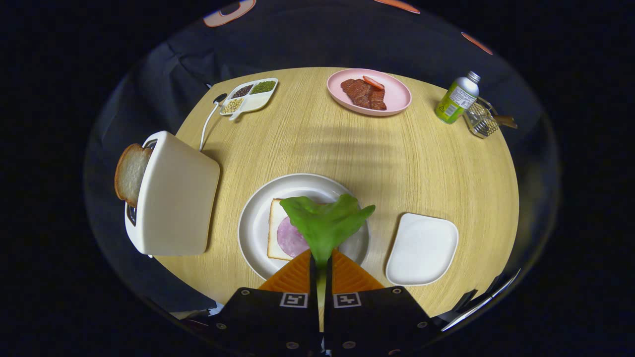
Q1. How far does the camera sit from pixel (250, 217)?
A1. Roughly 244 mm

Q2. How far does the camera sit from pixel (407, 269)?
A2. Roughly 211 mm

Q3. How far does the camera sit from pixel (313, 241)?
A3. Roughly 139 mm

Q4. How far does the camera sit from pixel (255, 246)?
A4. Roughly 236 mm

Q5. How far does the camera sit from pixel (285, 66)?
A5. Roughly 502 mm

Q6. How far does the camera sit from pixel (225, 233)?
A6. Roughly 256 mm

